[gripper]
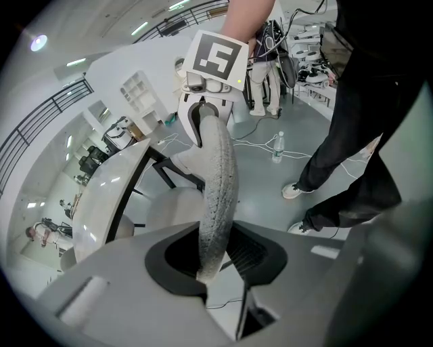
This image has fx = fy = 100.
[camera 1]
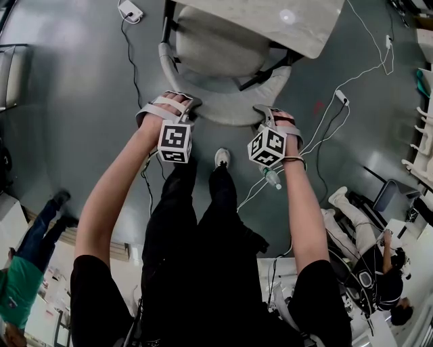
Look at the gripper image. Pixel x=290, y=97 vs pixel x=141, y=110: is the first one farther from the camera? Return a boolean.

False

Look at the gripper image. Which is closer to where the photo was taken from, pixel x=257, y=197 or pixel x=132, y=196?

Pixel x=257, y=197.

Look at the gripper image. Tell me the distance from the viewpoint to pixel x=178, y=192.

About 0.51 m.

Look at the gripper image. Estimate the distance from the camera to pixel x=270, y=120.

About 1.29 m.

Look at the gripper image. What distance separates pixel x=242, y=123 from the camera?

About 1.48 m.

